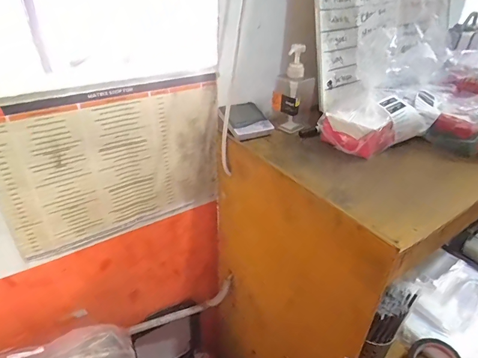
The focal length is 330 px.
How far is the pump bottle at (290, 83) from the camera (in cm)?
73.8
